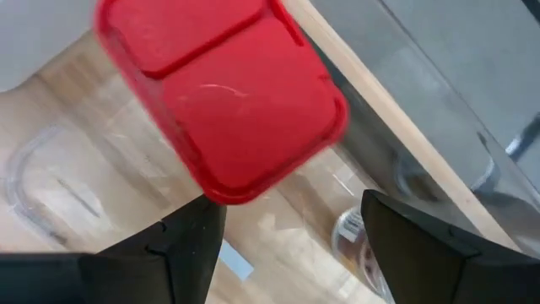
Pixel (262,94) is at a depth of 7 cm.
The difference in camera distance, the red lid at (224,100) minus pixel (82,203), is -7 cm.
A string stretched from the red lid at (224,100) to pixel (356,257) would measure 11 cm.
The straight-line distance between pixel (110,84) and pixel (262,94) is 11 cm.
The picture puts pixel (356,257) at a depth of 14 cm.
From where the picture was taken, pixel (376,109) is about 15 cm away.
